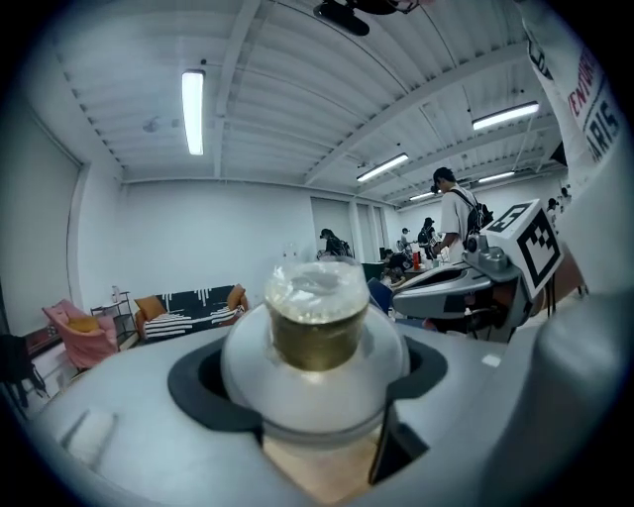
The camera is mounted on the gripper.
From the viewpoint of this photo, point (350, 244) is 453 cm away.
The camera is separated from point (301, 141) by 214 cm.
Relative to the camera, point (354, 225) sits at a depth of 454 cm.
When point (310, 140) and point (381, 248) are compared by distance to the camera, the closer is point (310, 140).
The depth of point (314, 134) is 200 cm.
